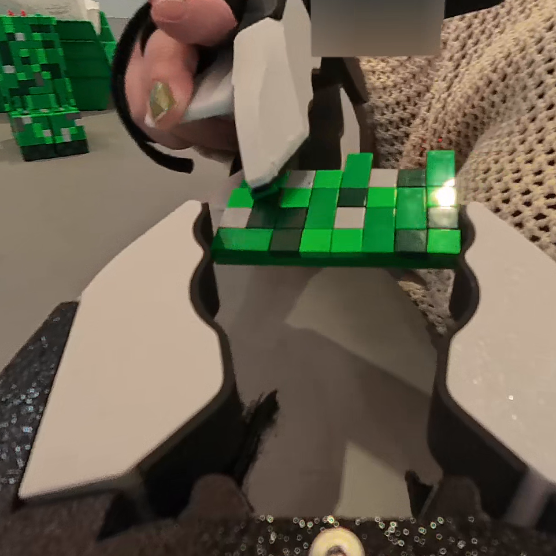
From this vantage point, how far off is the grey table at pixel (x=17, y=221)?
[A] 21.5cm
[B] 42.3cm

B

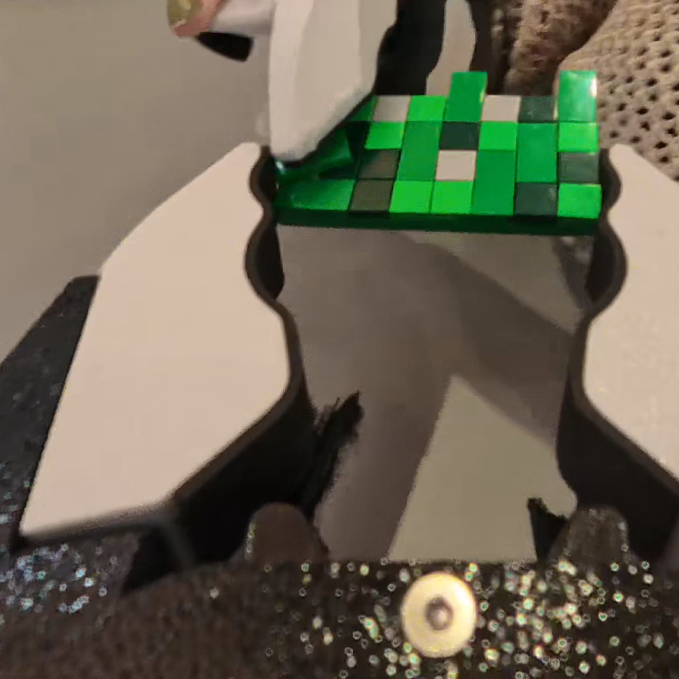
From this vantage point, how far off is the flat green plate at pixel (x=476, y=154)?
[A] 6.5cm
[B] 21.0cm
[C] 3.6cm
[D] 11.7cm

D

